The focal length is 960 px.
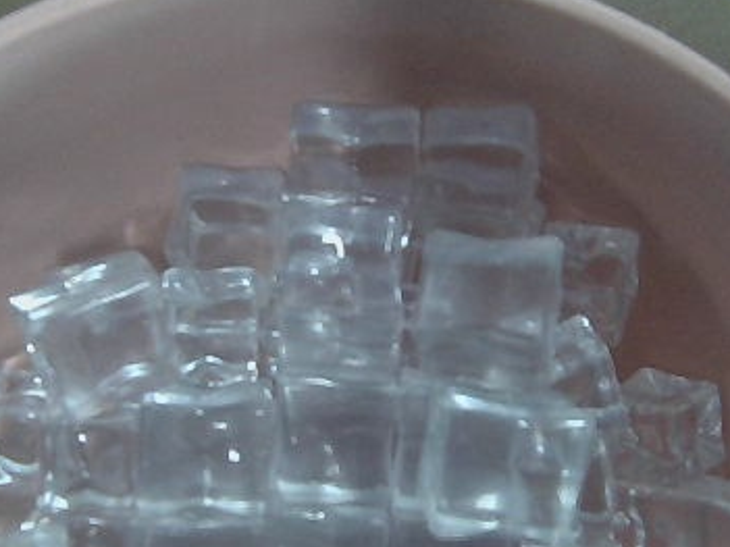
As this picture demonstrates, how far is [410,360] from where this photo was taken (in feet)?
0.575

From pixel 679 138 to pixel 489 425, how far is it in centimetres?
5.8

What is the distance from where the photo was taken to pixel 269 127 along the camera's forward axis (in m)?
0.181

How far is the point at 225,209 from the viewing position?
7.39 inches

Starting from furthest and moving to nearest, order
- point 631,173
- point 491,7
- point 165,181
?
point 165,181, point 631,173, point 491,7

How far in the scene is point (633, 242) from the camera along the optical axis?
185 millimetres

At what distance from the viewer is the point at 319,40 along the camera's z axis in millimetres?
157

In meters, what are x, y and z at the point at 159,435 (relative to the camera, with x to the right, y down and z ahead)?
(-0.037, 0.030, 0.176)

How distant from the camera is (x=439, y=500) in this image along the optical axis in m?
0.170

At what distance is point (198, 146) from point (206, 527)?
7.1 cm

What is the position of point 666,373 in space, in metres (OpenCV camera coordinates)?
(0.062, 0.020, 0.195)

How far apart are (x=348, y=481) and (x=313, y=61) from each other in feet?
0.246

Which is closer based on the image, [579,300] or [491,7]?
[491,7]

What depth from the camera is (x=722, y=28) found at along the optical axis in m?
0.235

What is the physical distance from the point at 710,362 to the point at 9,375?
136 mm

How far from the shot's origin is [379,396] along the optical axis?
0.575 feet

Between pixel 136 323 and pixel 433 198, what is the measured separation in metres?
0.060

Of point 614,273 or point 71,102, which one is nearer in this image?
point 71,102

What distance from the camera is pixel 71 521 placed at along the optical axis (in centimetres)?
18.1

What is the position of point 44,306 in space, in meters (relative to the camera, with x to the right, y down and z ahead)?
(-0.058, 0.006, 0.177)

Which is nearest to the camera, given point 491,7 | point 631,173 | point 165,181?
point 491,7

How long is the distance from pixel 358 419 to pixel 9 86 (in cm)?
8.1

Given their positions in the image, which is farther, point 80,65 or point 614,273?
point 614,273
